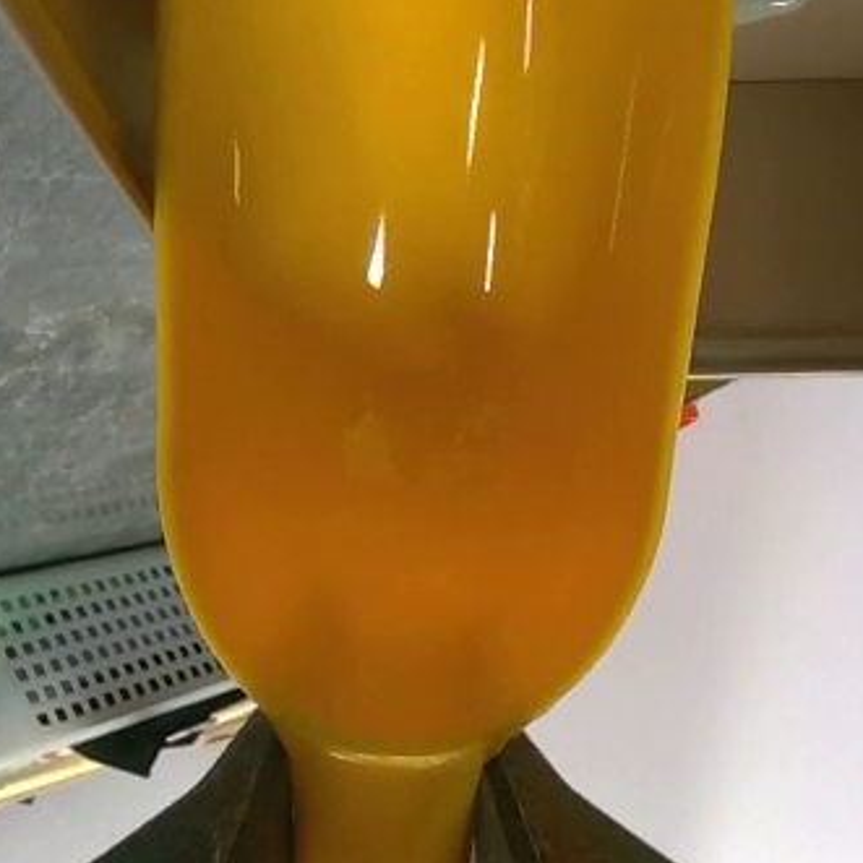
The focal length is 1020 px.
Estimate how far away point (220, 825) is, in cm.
9.7
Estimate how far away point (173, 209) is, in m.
0.093
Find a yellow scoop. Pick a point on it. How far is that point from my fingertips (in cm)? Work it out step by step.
Where the fingertips would meet: pixel (386, 719), depth: about 14.9 cm
Yellow scoop: pixel (436, 157), depth: about 8.5 cm
Ahead = object depth - fingertip depth = 8.5 - 14.9 = -6.4 cm
Right of the fingertips: about 0.5 cm
Down from the fingertips: about -5.6 cm
Straight-line distance = sqrt(ahead^2 + right^2 + down^2) = sqrt((-6.4)^2 + 0.5^2 + (-5.6)^2) = 8.5 cm
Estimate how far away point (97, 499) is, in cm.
49.2
